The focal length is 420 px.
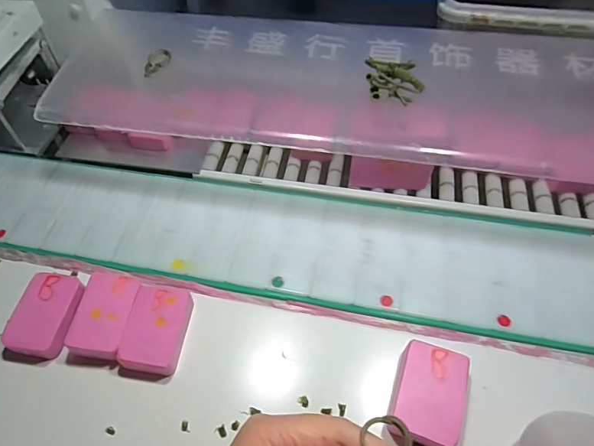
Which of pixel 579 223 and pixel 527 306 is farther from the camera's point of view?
pixel 579 223

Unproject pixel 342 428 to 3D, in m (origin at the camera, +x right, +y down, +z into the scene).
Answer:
(0.022, 0.104, 0.209)

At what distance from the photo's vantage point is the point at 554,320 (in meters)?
0.36

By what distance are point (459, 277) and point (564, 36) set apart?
254 mm

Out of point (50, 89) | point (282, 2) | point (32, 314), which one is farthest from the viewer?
point (282, 2)

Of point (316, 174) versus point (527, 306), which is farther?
point (316, 174)

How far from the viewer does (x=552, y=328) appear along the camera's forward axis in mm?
358

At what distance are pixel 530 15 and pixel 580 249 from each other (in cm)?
22.3

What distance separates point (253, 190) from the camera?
450mm

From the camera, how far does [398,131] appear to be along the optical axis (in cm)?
42.6

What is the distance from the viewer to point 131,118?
0.42m

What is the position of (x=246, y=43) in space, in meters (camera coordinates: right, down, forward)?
(-0.053, -0.178, 0.437)

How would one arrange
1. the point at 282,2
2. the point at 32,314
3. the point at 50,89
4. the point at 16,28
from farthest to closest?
the point at 282,2, the point at 16,28, the point at 50,89, the point at 32,314

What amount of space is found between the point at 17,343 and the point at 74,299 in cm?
5.6

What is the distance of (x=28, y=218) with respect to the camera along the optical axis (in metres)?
0.42

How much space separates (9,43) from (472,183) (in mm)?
517

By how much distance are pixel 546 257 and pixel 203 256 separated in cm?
30.9

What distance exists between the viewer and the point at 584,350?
0.35m

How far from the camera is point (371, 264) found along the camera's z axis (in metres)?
0.39

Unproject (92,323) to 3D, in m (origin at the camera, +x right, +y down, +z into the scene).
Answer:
(-0.170, 0.084, 0.334)

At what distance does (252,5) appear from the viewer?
0.72 m

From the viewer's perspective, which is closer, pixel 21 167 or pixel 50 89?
pixel 50 89
